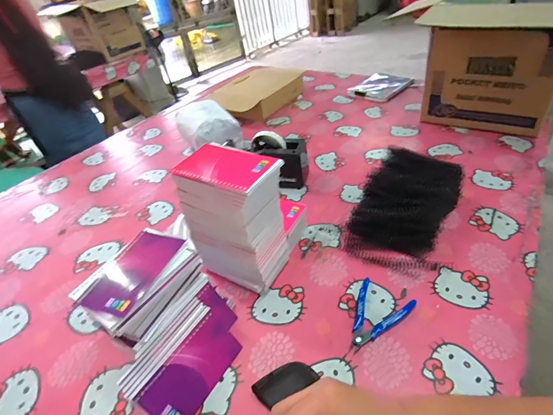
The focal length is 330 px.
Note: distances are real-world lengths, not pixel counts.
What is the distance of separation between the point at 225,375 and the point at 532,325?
4.383ft

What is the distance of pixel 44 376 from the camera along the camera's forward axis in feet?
1.67

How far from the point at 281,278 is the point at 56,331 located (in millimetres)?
374

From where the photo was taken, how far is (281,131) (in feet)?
3.37

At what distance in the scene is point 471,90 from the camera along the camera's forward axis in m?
0.79

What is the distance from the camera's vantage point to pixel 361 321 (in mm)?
479

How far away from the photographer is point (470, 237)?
0.57 meters

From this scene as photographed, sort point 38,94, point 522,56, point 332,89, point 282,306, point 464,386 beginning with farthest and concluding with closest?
point 38,94, point 332,89, point 522,56, point 282,306, point 464,386

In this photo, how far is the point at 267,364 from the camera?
1.506 ft

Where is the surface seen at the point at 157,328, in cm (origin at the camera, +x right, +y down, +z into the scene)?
(-15.4, 15.9, 44.7)

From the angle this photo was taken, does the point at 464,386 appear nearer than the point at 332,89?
Yes

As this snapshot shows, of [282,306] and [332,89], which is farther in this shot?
[332,89]

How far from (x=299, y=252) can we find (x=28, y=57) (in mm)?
1580

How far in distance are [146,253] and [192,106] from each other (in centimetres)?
59.5

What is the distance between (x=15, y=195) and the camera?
0.94 m

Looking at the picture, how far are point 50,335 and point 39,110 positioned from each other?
140.4cm

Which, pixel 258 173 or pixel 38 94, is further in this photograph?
pixel 38 94

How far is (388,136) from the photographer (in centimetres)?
88.9

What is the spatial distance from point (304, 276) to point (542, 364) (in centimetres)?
121.4

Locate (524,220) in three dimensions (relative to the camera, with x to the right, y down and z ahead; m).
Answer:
(0.469, 0.024, 0.578)

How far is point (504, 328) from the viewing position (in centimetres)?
43.6

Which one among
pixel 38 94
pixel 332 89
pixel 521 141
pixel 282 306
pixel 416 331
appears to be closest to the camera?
pixel 416 331

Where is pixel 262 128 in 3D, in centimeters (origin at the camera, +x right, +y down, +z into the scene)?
(-4.0, -24.5, 102.4)
